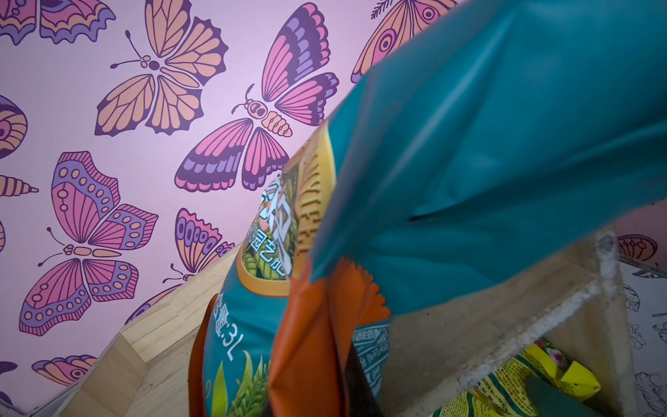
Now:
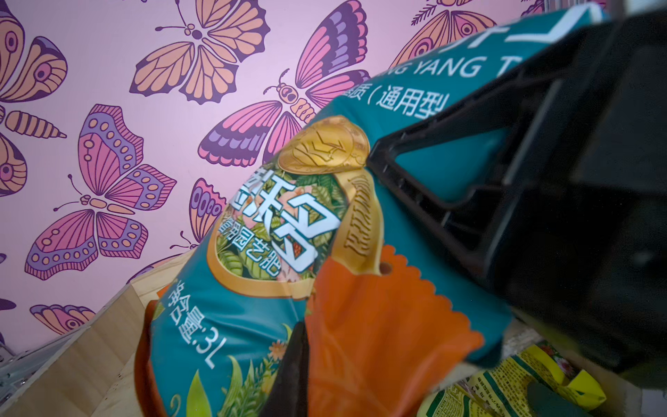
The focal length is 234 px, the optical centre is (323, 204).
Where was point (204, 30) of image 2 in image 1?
[161, 60]
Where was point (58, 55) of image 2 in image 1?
[15, 110]
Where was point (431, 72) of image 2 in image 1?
moved
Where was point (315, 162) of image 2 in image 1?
moved
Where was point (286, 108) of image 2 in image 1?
[257, 124]
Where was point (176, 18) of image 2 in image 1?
[130, 52]
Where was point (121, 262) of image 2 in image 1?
[116, 304]
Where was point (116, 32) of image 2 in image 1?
[71, 76]
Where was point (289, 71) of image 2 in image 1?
[254, 86]
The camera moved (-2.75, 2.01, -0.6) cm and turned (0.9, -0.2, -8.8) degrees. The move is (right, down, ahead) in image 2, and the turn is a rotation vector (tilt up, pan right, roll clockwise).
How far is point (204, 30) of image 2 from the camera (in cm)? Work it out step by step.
In image 1: (161, 60)
Lens distortion: small, but non-square pixels can throw off triangulation
Estimated depth: about 38.8 cm
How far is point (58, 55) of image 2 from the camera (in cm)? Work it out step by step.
In image 1: (15, 110)
Lens distortion: small, but non-square pixels can throw off triangulation
Estimated depth: about 36.8 cm
